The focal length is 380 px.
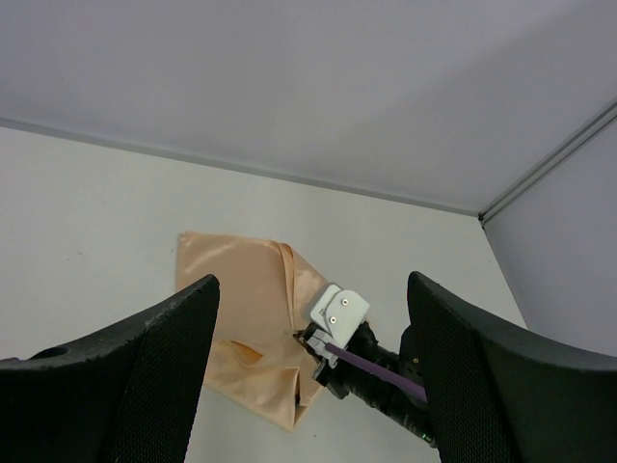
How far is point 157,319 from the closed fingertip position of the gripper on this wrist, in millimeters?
65

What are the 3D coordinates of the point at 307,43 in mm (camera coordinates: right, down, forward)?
(-11, -301, 598)

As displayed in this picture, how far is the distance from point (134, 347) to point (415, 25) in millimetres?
655

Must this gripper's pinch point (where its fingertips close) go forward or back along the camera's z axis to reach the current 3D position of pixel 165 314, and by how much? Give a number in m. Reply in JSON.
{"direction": "back", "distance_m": 0.048}

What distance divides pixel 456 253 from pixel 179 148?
0.662 m

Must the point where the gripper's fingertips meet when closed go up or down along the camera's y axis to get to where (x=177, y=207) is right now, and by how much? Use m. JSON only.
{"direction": "up", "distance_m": 0.063}

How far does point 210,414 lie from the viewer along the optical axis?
1.635 ft

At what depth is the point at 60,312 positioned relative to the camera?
49.6 cm

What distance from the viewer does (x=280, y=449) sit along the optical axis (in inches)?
19.99

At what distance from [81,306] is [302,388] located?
331 millimetres

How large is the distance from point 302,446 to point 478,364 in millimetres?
514

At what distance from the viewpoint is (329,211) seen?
0.805 meters

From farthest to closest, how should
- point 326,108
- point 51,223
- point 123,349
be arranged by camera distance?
point 326,108, point 51,223, point 123,349

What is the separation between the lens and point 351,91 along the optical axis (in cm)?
68.3

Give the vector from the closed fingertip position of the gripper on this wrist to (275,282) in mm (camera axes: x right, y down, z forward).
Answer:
(-65, 66, 504)

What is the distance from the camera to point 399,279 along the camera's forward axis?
77.6 centimetres

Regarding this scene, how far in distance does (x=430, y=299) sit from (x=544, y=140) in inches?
35.90

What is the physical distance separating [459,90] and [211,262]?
1.814ft

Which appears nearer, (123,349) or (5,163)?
(123,349)

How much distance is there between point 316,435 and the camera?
0.537m

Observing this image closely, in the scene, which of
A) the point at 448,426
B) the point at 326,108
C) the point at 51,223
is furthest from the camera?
the point at 326,108

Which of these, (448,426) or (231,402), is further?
(231,402)

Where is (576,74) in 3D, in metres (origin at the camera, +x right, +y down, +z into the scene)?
(0.502, -0.302, 0.711)

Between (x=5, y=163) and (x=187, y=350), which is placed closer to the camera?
(x=187, y=350)

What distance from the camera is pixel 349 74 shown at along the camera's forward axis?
0.654 m

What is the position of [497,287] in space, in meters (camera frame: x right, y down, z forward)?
(0.438, 0.130, 0.892)

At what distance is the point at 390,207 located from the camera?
0.897 metres
